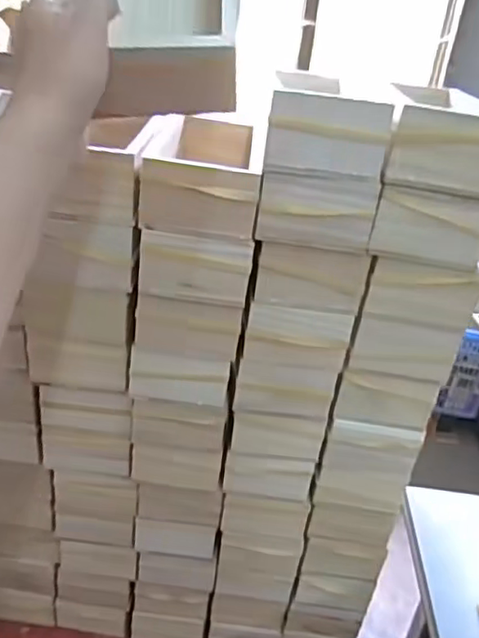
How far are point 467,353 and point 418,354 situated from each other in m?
1.353

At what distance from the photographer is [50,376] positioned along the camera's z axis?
638mm

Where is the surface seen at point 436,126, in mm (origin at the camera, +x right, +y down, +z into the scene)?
(158, -153, 509)

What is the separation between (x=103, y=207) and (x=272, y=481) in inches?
14.14

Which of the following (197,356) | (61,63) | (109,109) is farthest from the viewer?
(197,356)

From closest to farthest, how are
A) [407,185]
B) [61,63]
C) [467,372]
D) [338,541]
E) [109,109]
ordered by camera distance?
[61,63] → [109,109] → [407,185] → [338,541] → [467,372]

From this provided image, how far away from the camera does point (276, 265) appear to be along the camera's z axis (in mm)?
571

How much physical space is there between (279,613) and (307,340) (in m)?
0.431

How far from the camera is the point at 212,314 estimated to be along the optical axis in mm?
587

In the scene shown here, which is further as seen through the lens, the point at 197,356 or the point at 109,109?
the point at 197,356

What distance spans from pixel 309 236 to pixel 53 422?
1.163ft

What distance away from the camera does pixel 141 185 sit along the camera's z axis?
535 mm

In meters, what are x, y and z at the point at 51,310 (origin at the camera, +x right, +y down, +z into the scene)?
(-0.185, -0.007, 0.600)

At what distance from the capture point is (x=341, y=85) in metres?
0.746

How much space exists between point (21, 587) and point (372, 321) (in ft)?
2.043

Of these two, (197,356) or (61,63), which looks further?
(197,356)

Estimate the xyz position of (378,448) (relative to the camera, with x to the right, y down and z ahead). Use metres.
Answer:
(0.152, 0.143, 0.655)

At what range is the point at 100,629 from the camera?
0.844 m

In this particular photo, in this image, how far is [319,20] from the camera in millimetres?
1974

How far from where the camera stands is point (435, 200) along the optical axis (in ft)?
1.746

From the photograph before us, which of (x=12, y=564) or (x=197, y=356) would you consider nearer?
(x=197, y=356)

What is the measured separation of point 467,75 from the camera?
1995 mm

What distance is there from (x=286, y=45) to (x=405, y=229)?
164.4 cm
